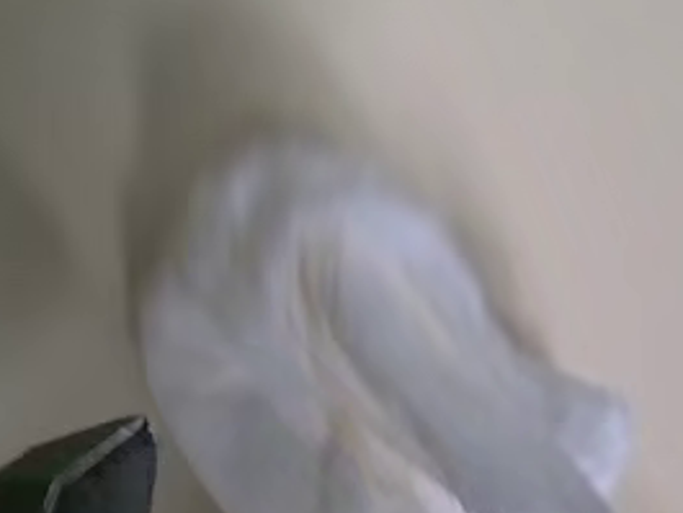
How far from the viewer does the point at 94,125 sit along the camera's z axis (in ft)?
0.413

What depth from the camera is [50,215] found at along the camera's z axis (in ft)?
0.392

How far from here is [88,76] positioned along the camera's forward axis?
0.416 ft

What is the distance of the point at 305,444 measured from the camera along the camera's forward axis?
134 mm

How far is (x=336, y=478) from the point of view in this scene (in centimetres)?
13.6

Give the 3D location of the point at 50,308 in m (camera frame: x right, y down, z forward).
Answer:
(-0.033, 0.006, 0.117)

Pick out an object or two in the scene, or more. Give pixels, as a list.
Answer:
- crumpled white tissue [354, 385]

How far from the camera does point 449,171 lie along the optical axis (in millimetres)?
170

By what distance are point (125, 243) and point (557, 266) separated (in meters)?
0.091

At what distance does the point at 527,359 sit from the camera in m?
0.171

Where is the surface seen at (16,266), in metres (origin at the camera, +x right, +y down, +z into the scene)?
(-0.037, 0.001, 0.116)

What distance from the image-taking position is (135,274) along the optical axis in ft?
0.410
